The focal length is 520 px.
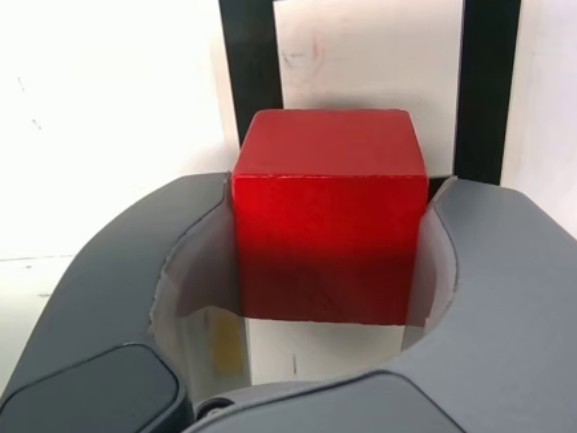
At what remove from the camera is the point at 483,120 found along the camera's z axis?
0.20 m

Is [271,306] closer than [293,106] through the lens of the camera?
Yes

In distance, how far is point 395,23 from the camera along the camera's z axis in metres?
0.18

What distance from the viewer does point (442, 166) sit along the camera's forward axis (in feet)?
0.67

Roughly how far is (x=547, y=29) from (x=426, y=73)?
0.130 ft

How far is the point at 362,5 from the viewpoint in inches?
6.90

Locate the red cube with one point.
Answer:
(329, 239)

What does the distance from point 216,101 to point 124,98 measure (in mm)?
34

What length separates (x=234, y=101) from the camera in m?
0.19

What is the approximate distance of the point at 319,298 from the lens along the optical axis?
4.67 inches

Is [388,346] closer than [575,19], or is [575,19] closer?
[575,19]

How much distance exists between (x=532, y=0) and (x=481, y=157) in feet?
0.18

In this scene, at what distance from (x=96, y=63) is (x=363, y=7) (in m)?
0.10

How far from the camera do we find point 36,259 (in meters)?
0.22

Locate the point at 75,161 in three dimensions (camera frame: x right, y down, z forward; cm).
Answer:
(-8.5, -2.2, 19.9)

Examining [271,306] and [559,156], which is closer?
[271,306]

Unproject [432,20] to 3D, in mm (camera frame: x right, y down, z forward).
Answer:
(47, -65, 178)

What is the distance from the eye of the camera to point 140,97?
18.8cm
